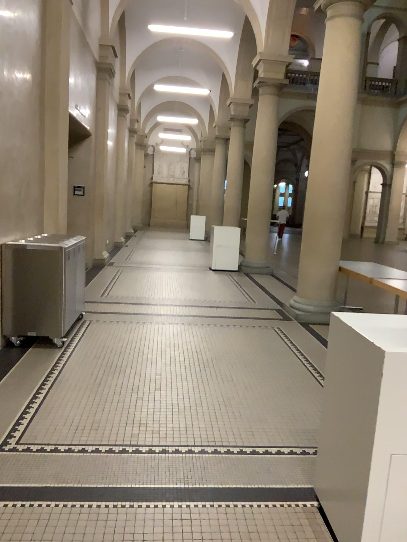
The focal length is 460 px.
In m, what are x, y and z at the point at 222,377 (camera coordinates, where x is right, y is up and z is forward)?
(0.16, -0.93, 3.94)

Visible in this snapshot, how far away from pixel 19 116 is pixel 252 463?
3840 millimetres

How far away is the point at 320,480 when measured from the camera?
7.52ft

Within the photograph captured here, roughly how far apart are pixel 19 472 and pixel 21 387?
1143 mm

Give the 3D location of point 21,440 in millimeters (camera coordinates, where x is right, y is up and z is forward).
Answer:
(-1109, -1036, 2756)

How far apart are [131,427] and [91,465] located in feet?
1.57

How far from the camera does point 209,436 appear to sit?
115 inches

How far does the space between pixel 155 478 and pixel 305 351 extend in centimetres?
264

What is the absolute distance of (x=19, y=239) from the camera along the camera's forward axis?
468 cm

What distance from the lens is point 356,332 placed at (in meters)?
1.94

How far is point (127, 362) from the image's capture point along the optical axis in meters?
4.15

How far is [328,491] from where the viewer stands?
2.16 meters

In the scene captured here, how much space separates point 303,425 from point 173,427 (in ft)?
2.95

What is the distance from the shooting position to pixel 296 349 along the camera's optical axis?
15.7ft

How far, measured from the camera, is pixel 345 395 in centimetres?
201

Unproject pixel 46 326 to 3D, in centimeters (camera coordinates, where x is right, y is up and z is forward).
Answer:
(-153, -55, 441)

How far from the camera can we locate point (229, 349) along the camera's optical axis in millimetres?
4668

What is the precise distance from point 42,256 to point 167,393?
1.80 metres
